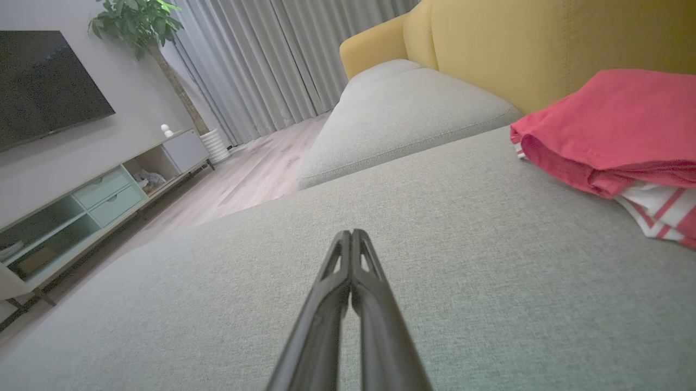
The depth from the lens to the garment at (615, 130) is 0.20 metres.
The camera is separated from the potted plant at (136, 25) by 2.36 metres.
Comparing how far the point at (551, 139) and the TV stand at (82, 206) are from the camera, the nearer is the point at (551, 139).
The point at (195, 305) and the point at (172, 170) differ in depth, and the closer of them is the point at (195, 305).
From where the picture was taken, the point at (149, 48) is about 2.60 metres away.
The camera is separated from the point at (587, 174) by 0.21 metres.
